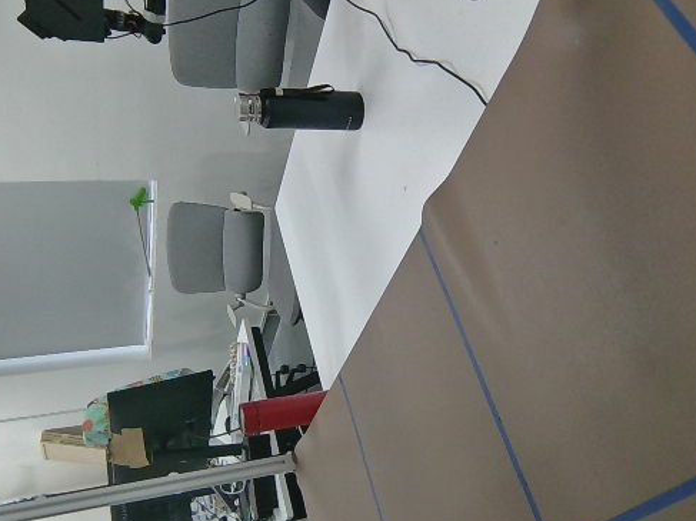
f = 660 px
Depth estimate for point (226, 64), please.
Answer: Roughly 2606 mm from the viewpoint.
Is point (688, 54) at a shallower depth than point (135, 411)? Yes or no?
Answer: Yes.
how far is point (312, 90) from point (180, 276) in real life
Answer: Estimated: 2033 mm.
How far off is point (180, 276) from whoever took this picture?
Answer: I'd estimate 3063 mm.
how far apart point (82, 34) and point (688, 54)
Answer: Estimated: 1028 mm.
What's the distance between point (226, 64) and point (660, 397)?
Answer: Best guess: 2395 mm.
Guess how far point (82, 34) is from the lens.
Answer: 1169 mm.
